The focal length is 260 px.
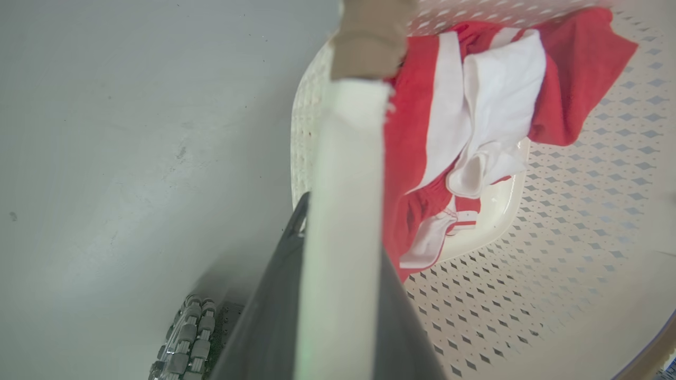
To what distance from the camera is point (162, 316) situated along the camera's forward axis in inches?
16.47

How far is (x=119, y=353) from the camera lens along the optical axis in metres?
0.408

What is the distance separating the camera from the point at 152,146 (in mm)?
363

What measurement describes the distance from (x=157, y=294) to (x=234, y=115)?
317 millimetres

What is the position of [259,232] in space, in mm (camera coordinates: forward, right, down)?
(420, -126, 81)

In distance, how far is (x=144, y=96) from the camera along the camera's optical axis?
343 millimetres

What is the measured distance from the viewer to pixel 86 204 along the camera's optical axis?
356 mm

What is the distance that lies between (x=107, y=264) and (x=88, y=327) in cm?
11.6

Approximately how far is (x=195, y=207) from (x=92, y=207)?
13.9 centimetres

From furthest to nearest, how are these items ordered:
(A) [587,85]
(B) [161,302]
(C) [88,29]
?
(B) [161,302] → (C) [88,29] → (A) [587,85]

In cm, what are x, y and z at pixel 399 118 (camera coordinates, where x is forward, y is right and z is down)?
(14.5, 3.5, -3.6)

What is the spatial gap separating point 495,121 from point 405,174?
0.266 ft

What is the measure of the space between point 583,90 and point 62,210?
0.597 metres

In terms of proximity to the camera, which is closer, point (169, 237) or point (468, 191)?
point (468, 191)

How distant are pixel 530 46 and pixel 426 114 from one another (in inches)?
3.48

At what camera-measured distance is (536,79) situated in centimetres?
16.4

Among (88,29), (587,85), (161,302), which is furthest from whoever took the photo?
(161,302)

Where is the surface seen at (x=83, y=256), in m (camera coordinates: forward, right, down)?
(0.366, -0.379, 0.110)

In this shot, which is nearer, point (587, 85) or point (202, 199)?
point (587, 85)

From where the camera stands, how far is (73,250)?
36.2 cm

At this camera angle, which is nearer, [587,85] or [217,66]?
[587,85]

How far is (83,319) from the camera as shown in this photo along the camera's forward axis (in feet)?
1.253

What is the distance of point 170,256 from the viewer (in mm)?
403
